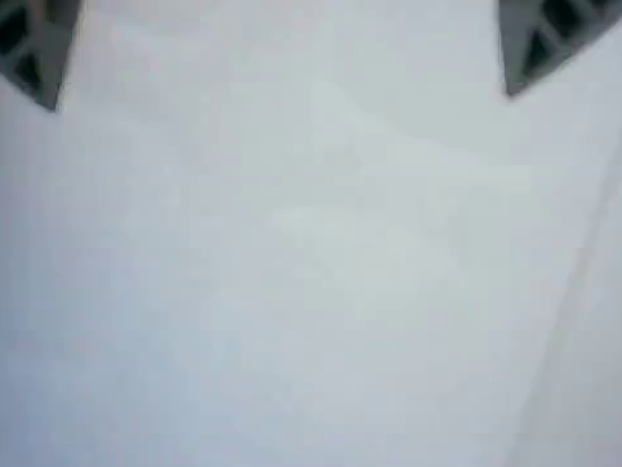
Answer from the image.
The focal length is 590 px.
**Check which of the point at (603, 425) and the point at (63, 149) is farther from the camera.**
point at (603, 425)

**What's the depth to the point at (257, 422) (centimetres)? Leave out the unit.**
23.1

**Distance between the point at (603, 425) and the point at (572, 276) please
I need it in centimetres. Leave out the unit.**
6.4

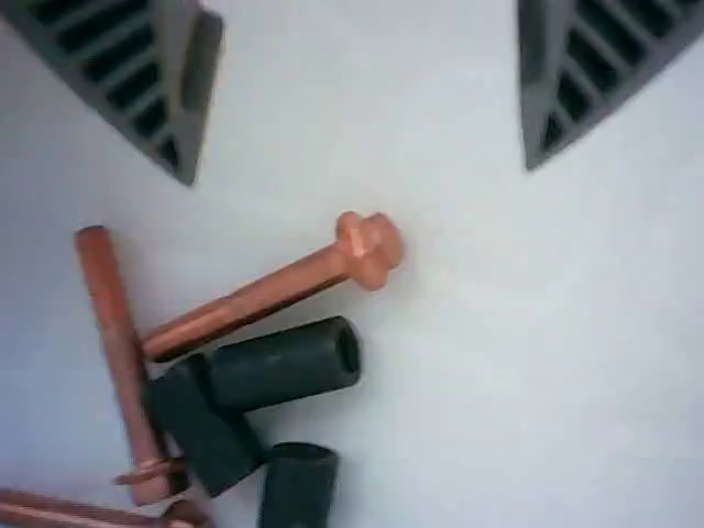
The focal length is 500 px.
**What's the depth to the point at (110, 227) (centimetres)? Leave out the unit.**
23.5

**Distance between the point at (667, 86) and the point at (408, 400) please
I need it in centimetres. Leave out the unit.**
24.0

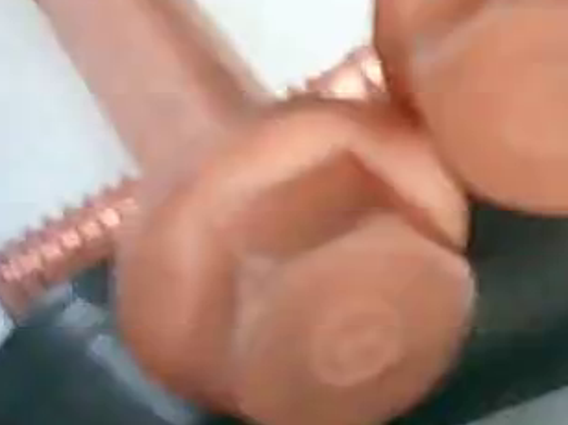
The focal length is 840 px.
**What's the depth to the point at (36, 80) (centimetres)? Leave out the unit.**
14.6

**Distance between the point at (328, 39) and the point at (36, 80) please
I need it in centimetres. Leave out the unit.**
5.2

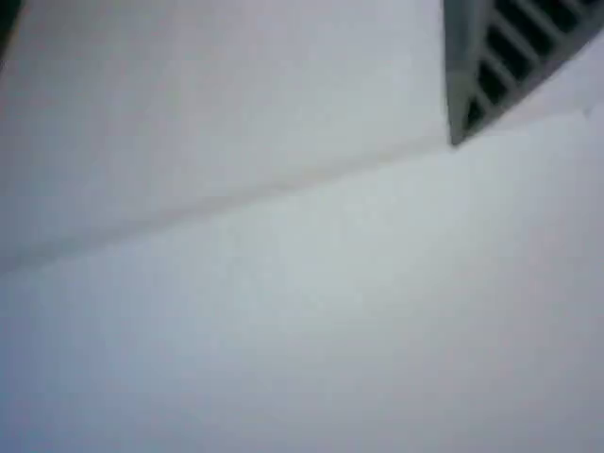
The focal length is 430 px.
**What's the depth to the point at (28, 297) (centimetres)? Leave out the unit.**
17.1

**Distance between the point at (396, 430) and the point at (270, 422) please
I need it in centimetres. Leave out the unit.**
7.1

